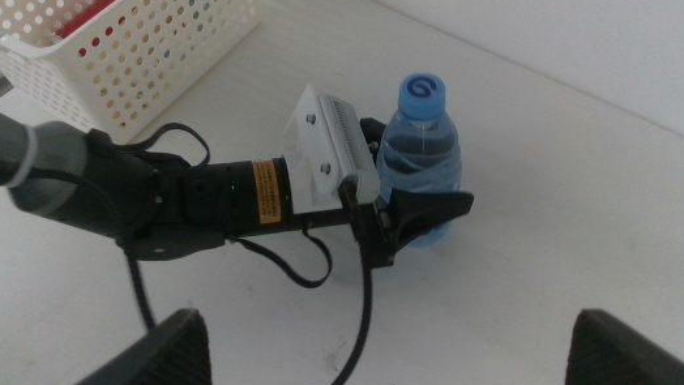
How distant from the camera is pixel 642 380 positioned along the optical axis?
0.09 metres

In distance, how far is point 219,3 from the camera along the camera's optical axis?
0.63 m

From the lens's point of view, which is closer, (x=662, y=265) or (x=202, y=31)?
(x=662, y=265)

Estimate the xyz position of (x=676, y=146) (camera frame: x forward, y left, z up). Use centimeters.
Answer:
(55.8, -31.7, 4.3)

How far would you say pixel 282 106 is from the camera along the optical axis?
62.2 centimetres

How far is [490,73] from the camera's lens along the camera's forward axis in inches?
24.86

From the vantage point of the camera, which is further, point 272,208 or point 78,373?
point 78,373

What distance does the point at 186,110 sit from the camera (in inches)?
24.72

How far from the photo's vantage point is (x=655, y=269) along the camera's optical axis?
485mm

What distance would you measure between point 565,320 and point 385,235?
0.537 feet

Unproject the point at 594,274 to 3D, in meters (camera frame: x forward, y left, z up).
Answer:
(0.486, -0.209, -0.068)

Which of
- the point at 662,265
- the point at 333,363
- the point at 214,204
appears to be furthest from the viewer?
the point at 662,265

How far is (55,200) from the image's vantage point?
0.33m

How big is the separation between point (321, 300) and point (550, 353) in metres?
0.18

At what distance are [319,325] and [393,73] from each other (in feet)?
0.98

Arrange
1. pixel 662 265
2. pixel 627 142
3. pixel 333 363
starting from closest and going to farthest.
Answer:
1. pixel 333 363
2. pixel 662 265
3. pixel 627 142

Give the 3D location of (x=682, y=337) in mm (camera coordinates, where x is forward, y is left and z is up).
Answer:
(451, -261, -111)

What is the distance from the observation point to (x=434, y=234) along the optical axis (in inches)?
19.78

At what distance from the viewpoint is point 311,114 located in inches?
15.10

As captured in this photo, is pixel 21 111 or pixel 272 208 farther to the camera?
pixel 21 111

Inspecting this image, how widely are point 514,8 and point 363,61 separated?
0.17m

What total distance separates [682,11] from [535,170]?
174 mm

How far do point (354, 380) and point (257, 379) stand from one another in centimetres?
7.4
